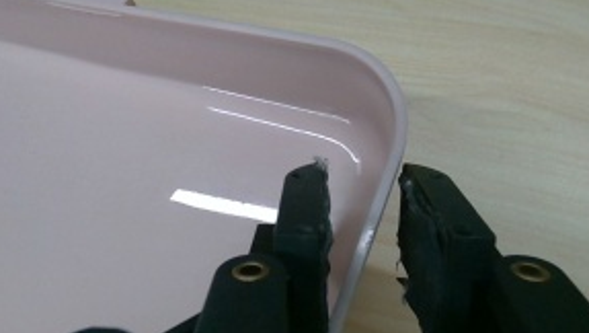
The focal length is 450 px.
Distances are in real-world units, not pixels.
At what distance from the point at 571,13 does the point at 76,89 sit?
0.231 meters

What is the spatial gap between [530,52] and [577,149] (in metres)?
0.051

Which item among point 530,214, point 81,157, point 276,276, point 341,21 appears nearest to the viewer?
point 276,276

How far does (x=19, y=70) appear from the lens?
0.719 ft

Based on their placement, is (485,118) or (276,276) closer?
(276,276)

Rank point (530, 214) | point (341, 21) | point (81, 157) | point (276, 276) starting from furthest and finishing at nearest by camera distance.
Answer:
point (341, 21) → point (81, 157) → point (530, 214) → point (276, 276)

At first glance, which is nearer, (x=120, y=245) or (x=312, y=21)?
(x=120, y=245)

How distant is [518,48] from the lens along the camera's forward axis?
20.2 centimetres

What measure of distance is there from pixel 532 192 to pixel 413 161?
0.167 feet

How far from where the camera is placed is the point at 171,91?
0.197 m

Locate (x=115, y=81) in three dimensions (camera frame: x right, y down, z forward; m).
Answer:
(-0.079, -0.038, 0.205)

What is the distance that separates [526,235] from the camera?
17.4 centimetres

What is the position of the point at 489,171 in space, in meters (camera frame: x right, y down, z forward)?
(0.084, 0.002, 0.187)

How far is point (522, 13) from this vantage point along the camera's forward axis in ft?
0.681

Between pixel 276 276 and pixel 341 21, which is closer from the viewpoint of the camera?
pixel 276 276

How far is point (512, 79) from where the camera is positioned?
0.198 metres

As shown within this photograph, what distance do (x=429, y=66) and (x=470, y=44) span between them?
2.2 cm

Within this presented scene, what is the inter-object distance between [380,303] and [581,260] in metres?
0.080

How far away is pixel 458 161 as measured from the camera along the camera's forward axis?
192mm

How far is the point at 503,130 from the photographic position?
0.191 m

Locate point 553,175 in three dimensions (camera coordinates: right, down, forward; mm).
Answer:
(108, 4, 179)

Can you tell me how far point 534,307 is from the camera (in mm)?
62
